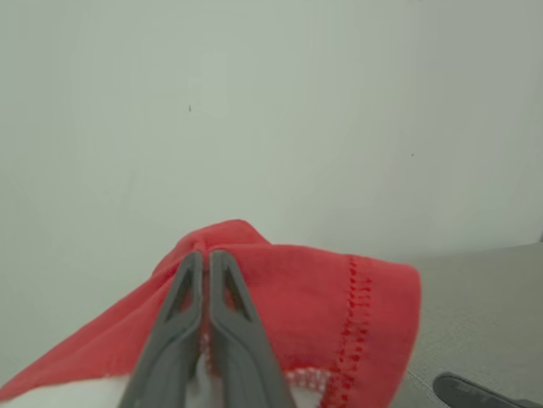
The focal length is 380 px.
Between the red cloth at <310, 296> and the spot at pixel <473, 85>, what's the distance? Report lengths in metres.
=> 0.990
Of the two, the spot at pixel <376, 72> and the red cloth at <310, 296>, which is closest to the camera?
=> red cloth at <310, 296>
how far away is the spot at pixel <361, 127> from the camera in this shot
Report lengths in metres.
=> 0.814
